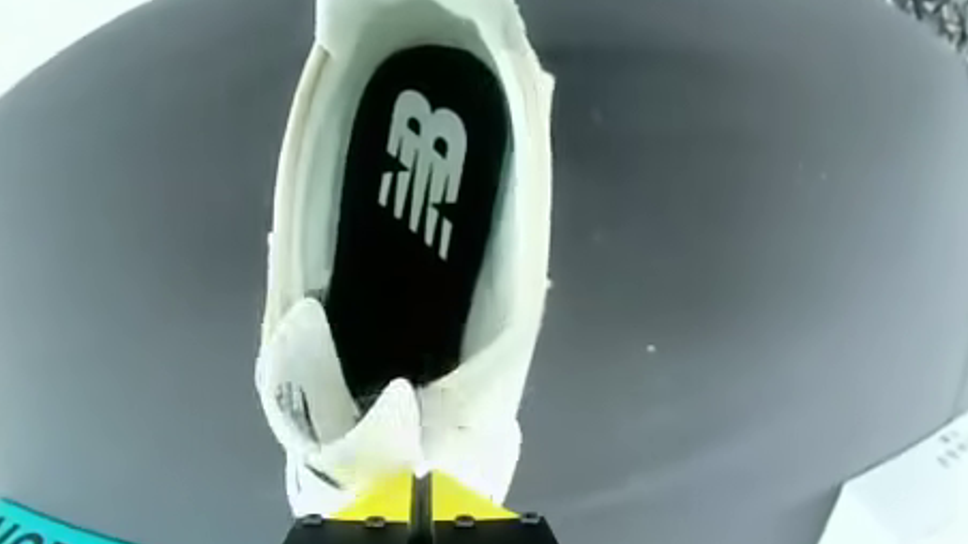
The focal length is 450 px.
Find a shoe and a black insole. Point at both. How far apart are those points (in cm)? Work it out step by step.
Shoe: pixel (412, 213), depth: about 16.6 cm
Black insole: pixel (431, 127), depth: about 15.6 cm
Offset across the image: about 3.1 cm
Depth offset = 16.6 - 15.6 = 1.0 cm
Distance = sqrt(offset across the image^2 + depth offset^2) = sqrt(3.1^2 + 1.0^2) = 3.3 cm
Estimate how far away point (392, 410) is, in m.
0.116
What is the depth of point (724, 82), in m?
0.175
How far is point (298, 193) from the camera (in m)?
0.125
